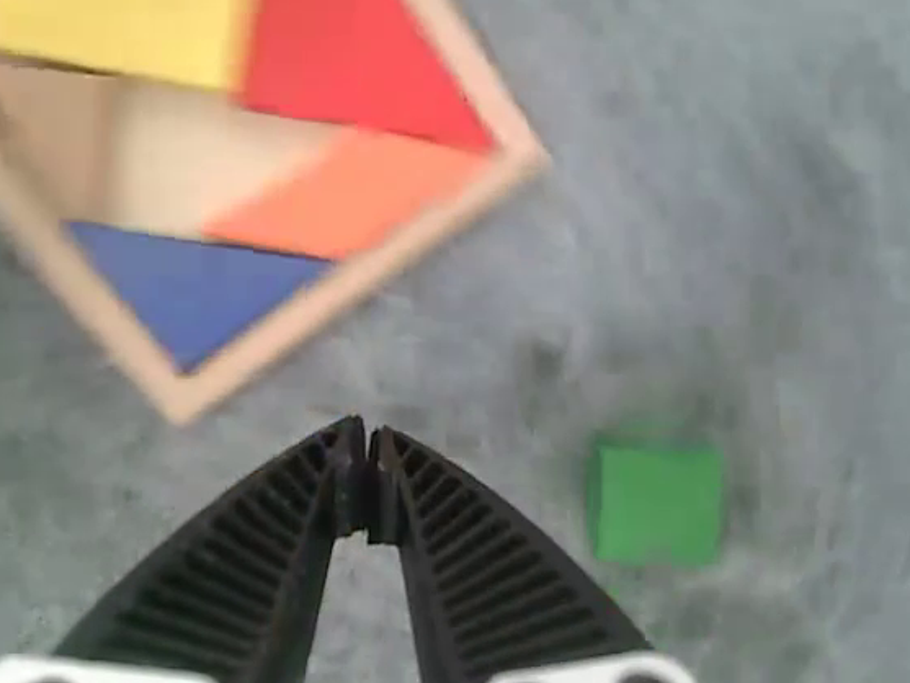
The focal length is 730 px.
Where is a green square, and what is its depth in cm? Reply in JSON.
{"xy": [657, 500], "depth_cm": 21.5}
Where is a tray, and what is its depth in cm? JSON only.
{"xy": [190, 392], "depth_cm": 19.8}
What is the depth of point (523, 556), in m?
0.096
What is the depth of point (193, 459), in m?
0.203
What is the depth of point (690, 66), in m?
0.209
